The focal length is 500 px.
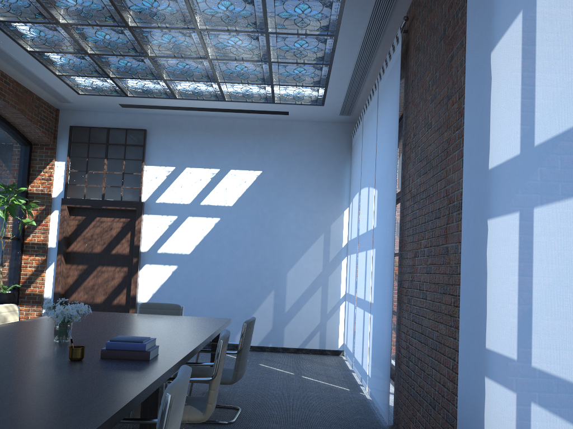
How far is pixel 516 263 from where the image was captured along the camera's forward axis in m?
2.09

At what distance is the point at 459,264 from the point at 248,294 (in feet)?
18.7

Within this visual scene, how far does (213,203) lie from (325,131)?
2.30 meters

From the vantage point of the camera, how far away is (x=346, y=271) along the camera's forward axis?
843 centimetres

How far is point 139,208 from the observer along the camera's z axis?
8451mm

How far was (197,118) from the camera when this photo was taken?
8648 millimetres

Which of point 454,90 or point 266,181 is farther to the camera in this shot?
point 266,181

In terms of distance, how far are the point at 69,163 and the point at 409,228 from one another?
650 centimetres

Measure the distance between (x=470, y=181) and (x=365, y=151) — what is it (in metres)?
4.22

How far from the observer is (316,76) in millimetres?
6668

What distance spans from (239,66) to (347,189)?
301cm

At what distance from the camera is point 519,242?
6.82 ft

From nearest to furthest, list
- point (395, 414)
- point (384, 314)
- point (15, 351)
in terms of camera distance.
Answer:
point (15, 351) → point (395, 414) → point (384, 314)

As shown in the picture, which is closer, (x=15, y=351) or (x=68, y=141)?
(x=15, y=351)

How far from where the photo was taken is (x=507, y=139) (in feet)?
7.36

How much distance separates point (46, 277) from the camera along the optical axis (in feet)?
27.8

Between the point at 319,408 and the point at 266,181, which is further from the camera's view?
the point at 266,181

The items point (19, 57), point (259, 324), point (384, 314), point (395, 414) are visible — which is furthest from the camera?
point (259, 324)

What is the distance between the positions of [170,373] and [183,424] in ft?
5.91

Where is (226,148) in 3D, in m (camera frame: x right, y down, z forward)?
(-1.04, -1.49, 8.61)

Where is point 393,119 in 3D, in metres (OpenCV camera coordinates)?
(1.07, -1.14, 4.93)

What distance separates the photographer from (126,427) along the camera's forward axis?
13.7 ft

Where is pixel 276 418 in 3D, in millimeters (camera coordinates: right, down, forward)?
(-97, 1730, 4644)
